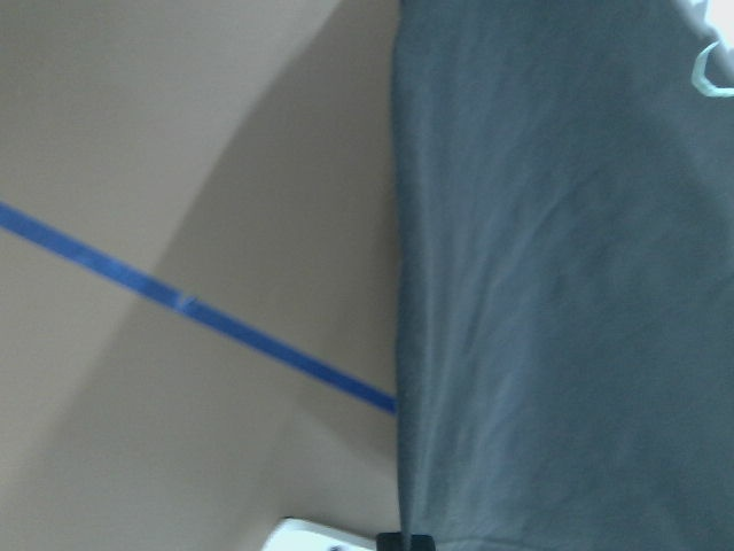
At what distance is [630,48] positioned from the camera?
12.78 inches

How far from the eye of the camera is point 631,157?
32.5 cm

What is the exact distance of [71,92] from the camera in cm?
24.2

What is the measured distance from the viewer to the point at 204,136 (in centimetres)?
26.7

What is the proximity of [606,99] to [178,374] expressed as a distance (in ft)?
0.960

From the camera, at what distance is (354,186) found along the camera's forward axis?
0.300 m

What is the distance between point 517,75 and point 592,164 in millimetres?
70

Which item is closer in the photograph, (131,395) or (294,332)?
(131,395)

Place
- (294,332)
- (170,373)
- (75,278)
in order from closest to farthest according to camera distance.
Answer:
(75,278), (170,373), (294,332)

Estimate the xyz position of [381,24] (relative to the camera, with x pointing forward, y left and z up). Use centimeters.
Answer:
(29.4, -0.8, 14.0)

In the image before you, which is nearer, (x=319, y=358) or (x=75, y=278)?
(x=75, y=278)

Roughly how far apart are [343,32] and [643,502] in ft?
1.032

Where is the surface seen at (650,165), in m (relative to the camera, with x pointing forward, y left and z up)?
(0.327, -0.174, 0.069)

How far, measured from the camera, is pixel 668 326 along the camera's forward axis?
0.321m

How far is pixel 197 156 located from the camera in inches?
10.51

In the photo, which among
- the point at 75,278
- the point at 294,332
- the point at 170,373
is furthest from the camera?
the point at 294,332

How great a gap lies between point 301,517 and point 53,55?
27.0cm

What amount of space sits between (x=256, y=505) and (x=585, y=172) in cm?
27.3

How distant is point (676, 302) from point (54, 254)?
1.121 ft

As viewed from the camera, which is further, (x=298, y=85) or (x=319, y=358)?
(x=319, y=358)

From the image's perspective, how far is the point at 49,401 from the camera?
0.252 metres

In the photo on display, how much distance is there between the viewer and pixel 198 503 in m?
0.287

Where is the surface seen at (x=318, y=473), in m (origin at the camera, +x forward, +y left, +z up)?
(0.313, 0.029, -0.114)
